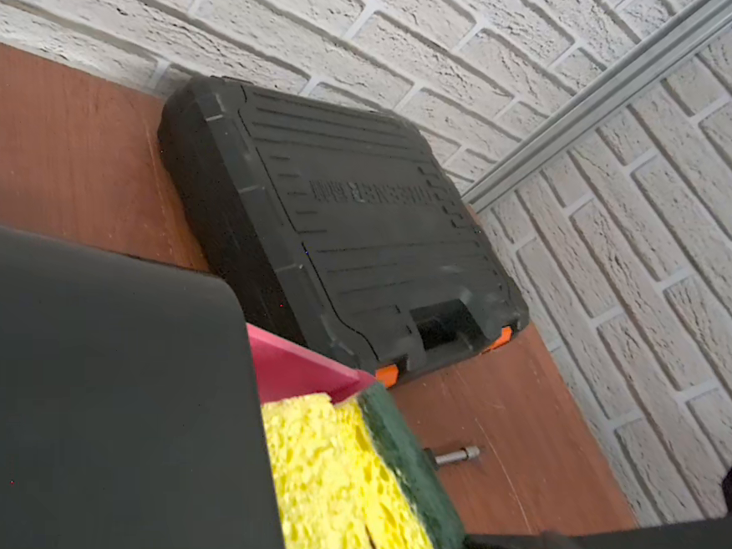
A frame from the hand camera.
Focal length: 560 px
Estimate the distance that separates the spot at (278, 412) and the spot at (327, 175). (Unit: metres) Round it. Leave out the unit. 0.32
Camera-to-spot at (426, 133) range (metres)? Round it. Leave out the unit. 0.78
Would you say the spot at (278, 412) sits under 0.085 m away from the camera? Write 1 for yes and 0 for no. 0
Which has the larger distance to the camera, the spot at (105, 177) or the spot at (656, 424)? spot at (656, 424)
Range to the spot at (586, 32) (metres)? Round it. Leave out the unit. 0.73
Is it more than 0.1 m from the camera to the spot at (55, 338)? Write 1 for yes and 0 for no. 1
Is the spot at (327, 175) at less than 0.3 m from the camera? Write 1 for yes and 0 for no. 0
